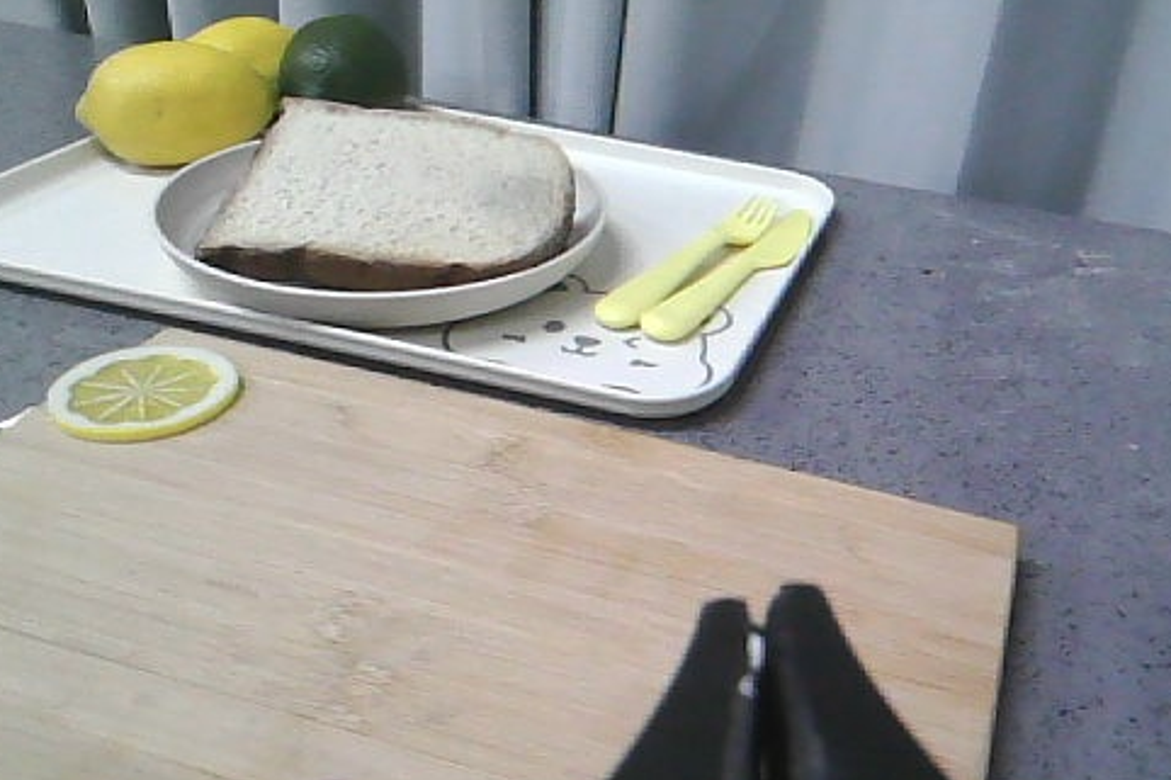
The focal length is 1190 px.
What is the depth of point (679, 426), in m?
0.46
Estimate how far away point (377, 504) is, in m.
0.38
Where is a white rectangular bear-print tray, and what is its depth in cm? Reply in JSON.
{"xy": [66, 215], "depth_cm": 56.9}
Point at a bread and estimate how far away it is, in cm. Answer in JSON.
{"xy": [358, 200], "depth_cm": 50.7}
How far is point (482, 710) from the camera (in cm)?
30.7
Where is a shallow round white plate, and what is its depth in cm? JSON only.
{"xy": [190, 200], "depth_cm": 54.8}
